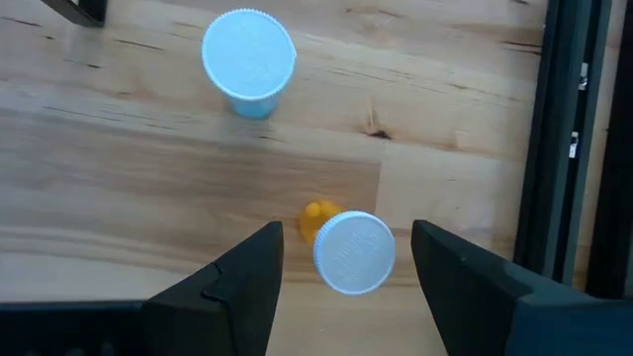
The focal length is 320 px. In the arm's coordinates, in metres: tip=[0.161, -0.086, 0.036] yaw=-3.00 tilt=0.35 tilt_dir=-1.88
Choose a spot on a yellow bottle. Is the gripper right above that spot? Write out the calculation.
Yellow bottle: pixel (319, 212)
Going straight down, the gripper lands at: (354, 232)
Offset right in the image ≈ -0.005 m
Offset up in the image ≈ -0.001 m
Image right, in the arm's axes = (cos(yaw), sin(yaw)) = (cos(-3.00), sin(-3.00)) = (-0.990, -0.141)
Image up, in the arm's axes = (-sin(yaw), cos(yaw)) = (0.141, -0.990)
Move = offset right * image right + offset up * image up = -0.005 * (-0.990, -0.141) + (-0.001) * (0.141, -0.990) = (0.005, 0.002) m
Target = tip + move = (0.161, -0.086) + (0.005, 0.002) = (0.166, -0.084) m
Length of the move = sqrt(0.005^2 + 0.002^2) = 0.005 m
Lined up (within 0.02 m)? 0.005 < 0.02, so yes
